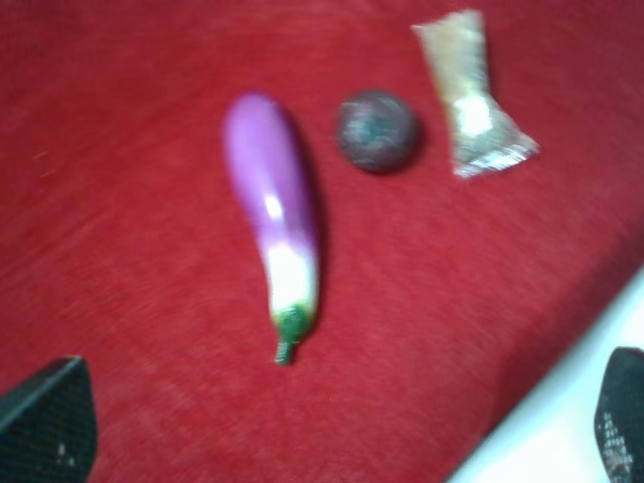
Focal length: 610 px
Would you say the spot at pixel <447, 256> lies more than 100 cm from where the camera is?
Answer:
no
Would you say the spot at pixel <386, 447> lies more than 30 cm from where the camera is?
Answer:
yes
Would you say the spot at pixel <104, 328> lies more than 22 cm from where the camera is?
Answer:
yes
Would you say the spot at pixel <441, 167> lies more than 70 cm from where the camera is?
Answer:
no
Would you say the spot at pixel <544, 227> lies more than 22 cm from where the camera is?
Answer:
yes
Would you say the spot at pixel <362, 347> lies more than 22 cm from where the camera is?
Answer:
yes
